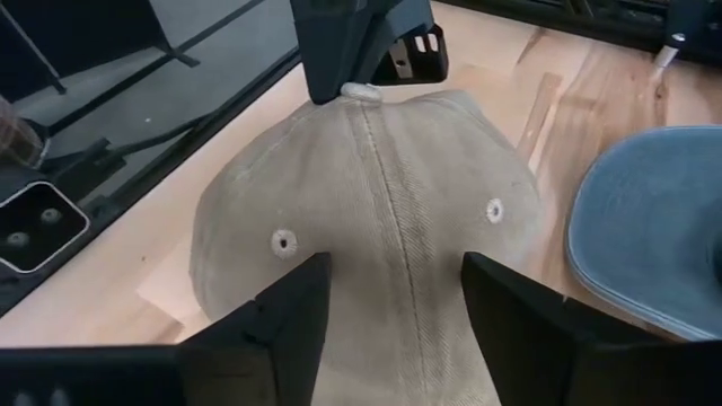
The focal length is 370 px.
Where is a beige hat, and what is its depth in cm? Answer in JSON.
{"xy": [381, 184], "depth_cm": 11.0}
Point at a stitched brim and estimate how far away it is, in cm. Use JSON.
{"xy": [645, 223], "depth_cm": 22.3}
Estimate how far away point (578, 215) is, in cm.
23.3
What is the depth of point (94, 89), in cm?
172.8
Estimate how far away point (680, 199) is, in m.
0.23
